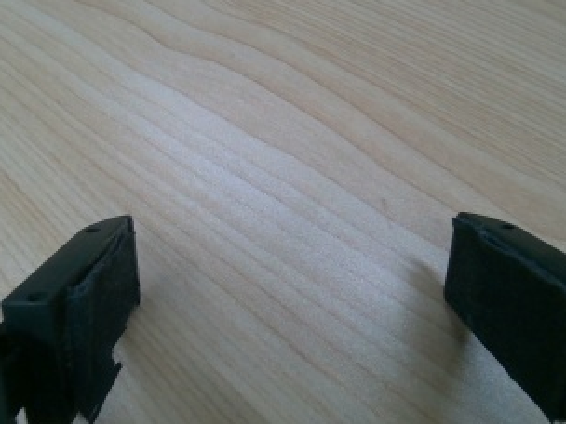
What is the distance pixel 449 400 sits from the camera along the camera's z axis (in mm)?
94

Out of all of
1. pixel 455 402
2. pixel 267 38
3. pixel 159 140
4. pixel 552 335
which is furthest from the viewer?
pixel 267 38

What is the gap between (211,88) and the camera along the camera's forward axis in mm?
135

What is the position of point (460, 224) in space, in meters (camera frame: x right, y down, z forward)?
(0.037, 0.002, 0.086)

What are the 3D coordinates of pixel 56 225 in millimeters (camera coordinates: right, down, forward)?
(-63, 4, 108)

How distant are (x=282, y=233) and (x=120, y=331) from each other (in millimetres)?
50

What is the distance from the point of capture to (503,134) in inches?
5.19

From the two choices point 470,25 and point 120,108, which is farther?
point 470,25

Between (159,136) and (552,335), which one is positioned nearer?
(552,335)

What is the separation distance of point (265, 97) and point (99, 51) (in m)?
0.064

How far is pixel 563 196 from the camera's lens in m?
0.122

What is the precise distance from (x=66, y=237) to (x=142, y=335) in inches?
1.42

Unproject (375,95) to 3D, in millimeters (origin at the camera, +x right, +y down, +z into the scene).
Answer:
(31, -39, 137)

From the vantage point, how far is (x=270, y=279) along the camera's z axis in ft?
0.343

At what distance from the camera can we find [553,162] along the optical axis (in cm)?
12.8

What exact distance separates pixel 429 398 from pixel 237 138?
0.087 meters

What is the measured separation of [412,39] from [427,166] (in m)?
0.057

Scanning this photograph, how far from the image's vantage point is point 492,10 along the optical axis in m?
0.163

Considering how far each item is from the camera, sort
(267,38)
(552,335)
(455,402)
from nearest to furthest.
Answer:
(552,335)
(455,402)
(267,38)

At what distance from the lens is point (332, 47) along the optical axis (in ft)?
0.485

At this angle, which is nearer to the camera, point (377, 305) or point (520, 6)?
point (377, 305)

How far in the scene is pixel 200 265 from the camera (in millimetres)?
105

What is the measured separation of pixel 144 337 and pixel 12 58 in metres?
0.115
